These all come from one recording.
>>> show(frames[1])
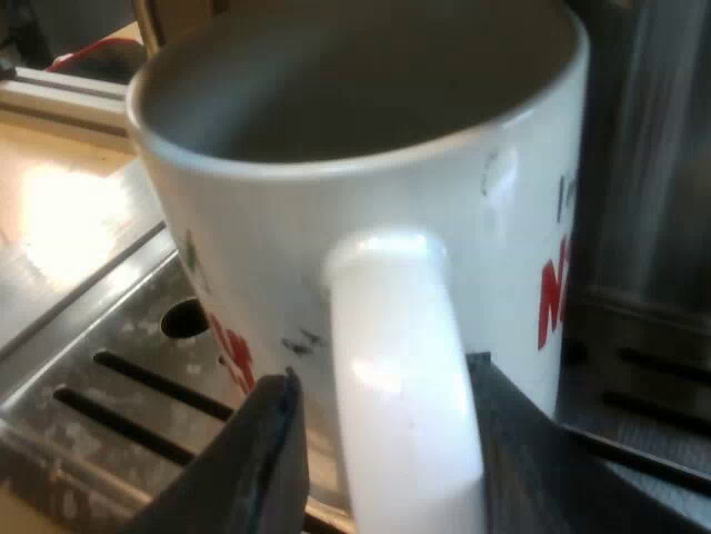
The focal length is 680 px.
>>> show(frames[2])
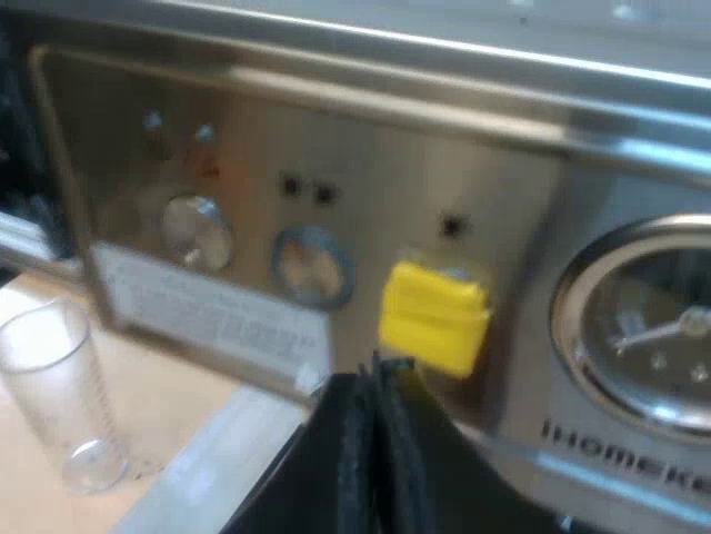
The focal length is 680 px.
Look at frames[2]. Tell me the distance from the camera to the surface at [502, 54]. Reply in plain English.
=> The distance between the lens and the surface at [502, 54] is 26.2 centimeters.
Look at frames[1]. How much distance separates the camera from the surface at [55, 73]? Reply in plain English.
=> Measured from the camera, the surface at [55, 73] is 50.8 centimeters away.
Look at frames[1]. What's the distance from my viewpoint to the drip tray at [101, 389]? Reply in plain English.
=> The camera sees the drip tray at [101, 389] at a depth of 20.1 centimeters.
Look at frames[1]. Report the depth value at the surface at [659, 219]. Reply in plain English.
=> Seen from the camera, the surface at [659, 219] lies at a depth of 17.5 centimeters.
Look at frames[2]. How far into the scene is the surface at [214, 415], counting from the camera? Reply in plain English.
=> The distance from the camera to the surface at [214, 415] comes out to 46.7 centimeters.
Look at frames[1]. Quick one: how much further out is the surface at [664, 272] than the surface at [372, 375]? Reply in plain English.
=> Taking the surface at [372, 375] as the reference, the surface at [664, 272] is farther away by 7.7 centimeters.
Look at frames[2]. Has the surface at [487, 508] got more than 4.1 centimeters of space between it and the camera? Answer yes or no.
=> Yes.
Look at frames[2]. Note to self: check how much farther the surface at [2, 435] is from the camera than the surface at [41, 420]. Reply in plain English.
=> The extra depth of the surface at [2, 435] over the surface at [41, 420] is 7.8 centimeters.
